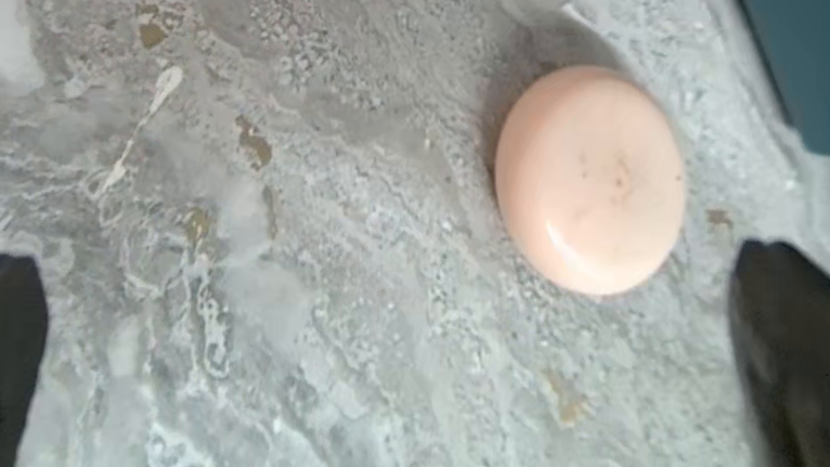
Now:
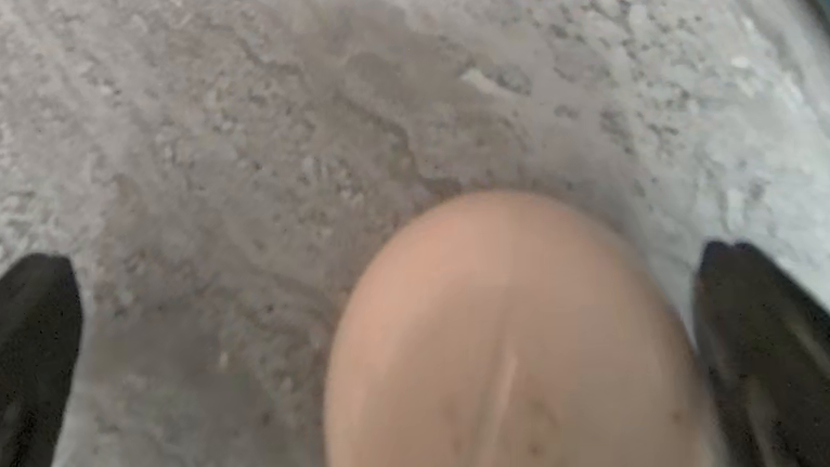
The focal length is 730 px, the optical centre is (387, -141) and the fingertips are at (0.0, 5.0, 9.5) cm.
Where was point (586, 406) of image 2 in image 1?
[640, 165]
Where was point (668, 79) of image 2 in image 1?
[663, 27]
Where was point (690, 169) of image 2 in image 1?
[669, 77]
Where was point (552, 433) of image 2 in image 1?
[626, 177]
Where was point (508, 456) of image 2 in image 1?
[608, 185]
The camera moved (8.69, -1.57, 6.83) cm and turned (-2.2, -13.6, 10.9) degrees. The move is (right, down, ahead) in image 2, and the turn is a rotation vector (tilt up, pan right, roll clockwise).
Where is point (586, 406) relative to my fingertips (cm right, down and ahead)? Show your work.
Same point in image 1: (640, 165)
Lens distortion: small
Without the rotation = (640, 165) rotated by (2.2, 13.6, -10.9) degrees = (910, 94)
Shift in x = 910 − 586 = 324 px
Pixels from centre = 910 − 387 = 523 px
Depth = (focal length × move right − pixels from centre × move ahead) / shift = (730 × 8.69 − 523 × 6.83) / 324 = (6343.7 − 3572.09) / 324 = 2771.61 / 324 = 8.6 cm
Right of the camera ≈ 2.3 cm
Down from the camera ≈ 6.0 cm
From the fingertips = (right, down, depth) − fingertips = (2.3, 6.0, 8.6) − (0.0, 5.0, 9.5) = (2.3, 1.0, -0.9) cm
Between the fingers? maybe
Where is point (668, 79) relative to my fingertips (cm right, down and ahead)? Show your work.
Same point in image 1: (663, 27)
Lens distortion: small
Without the rotation = (663, 27) rotated by (2.2, 13.6, -10.9) degrees = (911, -61)
Shift in x = 911 − 668 = 243 px
Pixels from centre = 911 − 387 = 524 px
Depth = (focal length × move right − pixels from centre × move ahead) / shift = (730 × 8.69 − 524 × 6.83) / 243 = (6343.7 − 3578.92) / 243 = 2764.78 / 243 = 11.4 cm
Right of the camera ≈ 4.4 cm
Down from the camera ≈ 3.2 cm
From the fingertips = (right, down, depth) − fingertips = (4.4, 3.2, 11.4) − (0.0, 5.0, 9.5) = (4.4, -1.8, 1.9) cm
Between the fingers? no
